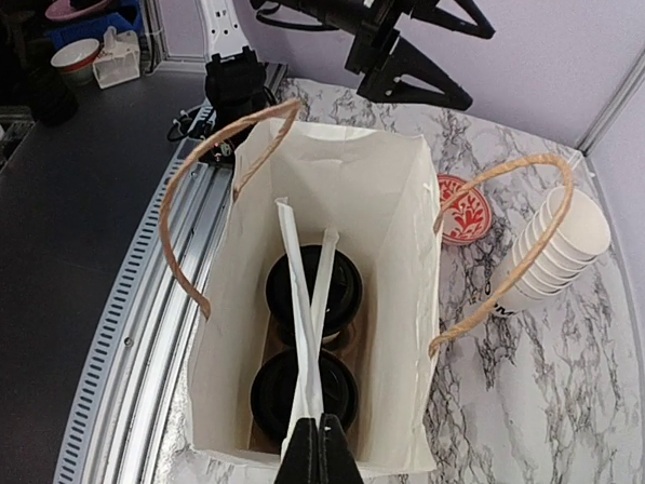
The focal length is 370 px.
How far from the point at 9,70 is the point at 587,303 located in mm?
2880

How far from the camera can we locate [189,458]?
1.136 feet

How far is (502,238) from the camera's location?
1.806 feet

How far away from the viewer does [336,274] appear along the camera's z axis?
0.332 meters

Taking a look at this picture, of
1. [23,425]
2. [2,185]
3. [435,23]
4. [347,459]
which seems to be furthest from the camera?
[2,185]

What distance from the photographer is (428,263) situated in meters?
0.218

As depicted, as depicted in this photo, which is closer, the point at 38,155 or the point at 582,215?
the point at 582,215

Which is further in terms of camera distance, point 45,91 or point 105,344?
point 45,91

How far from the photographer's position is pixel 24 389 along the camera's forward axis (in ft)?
1.153

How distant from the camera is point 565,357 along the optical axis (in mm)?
453

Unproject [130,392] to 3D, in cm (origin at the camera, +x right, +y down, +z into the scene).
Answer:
(-22.8, 17.9, 37.8)

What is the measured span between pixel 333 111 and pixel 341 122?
33mm

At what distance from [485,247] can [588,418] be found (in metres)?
0.311

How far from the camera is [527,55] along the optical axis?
0.613 m

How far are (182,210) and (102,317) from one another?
7.57 inches

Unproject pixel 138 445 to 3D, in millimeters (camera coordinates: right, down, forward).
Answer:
(-209, 233, 346)

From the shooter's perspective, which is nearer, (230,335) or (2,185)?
(230,335)

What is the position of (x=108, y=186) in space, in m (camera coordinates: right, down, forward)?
(-0.344, -0.090, 0.529)

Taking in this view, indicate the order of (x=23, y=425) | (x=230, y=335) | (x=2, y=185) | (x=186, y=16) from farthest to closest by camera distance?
(x=186, y=16) → (x=2, y=185) → (x=23, y=425) → (x=230, y=335)

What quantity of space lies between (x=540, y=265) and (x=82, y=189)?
0.660 metres

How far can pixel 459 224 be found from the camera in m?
0.535

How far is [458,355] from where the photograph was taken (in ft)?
1.459

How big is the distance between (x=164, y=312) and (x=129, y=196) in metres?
0.208
